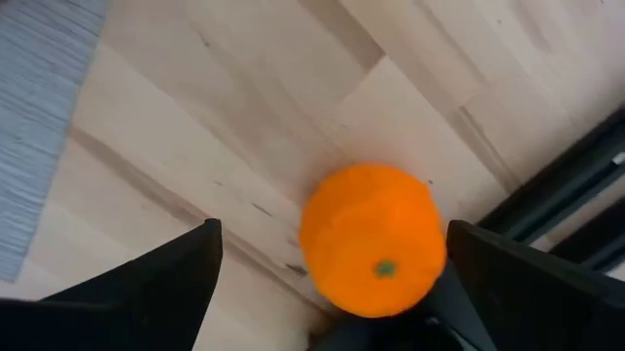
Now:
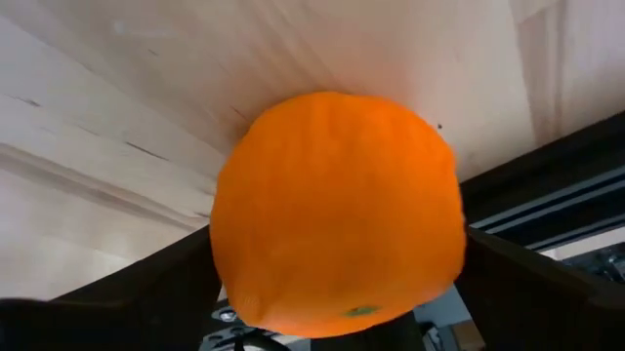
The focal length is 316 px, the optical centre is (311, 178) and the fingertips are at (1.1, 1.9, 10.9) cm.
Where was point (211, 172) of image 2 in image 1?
[296, 225]
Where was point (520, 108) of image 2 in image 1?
[480, 168]
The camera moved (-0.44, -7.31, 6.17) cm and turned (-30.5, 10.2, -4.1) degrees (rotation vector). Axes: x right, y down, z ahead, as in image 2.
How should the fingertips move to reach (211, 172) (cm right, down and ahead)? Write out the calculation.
Match in image 1: (296, 225)
Lens distortion: small
Corrected for the turn = (296, 225) rotated by (30.5, -10.2, 4.1) degrees = (237, 45)
Disparity in y = 45 - 172 = -127 px
Pixels from centre = 45 - 178 = -133 px
Depth = (focal length * move down - pixels from centre * move ahead) / disparity = (316 * (-7.31) - (-133) * 6.17) / (-127) = (-2309.96 - (-820.61)) / (-127) = -1489.35 / (-127) = 11.7 cm
Right of the camera = (x - centre x) * depth / focal length = (211 - 311) * 11.7 / 316 = -3.7 cm
Down from the camera = (y - centre y) * depth / focal length = (172 - 178) * 11.7 / 316 = -0.2 cm
Offset = (right, down, depth) - fingertips = (-3.7, -0.2, 11.7) - (1.1, 1.9, 10.9) = (-4.8, -2.1, 0.8) cm
Between the fingers? maybe
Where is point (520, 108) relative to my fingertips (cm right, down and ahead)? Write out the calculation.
Match in image 1: (480, 168)
Lens distortion: small
Corrected for the turn = (480, 168) rotated by (30.5, -10.2, 4.1) degrees = (440, -1)
Disparity in y = -1 - 108 = -109 px
Pixels from centre = -1 - 178 = -179 px
Depth = (focal length * move down - pixels from centre * move ahead) / disparity = (316 * (-7.31) - (-179) * 6.17) / (-109) = (-2309.96 - (-1104.43)) / (-109) = -1205.53 / (-109) = 11.1 cm
Right of the camera = (x - centre x) * depth / focal length = (520 - 311) * 11.1 / 316 = 7.3 cm
Down from the camera = (y - centre y) * depth / focal length = (108 - 178) * 11.1 / 316 = -2.5 cm
Offset = (right, down, depth) - fingertips = (7.3, -2.5, 11.1) - (1.1, 1.9, 10.9) = (6.2, -4.4, 0.2) cm
Between the fingers? no
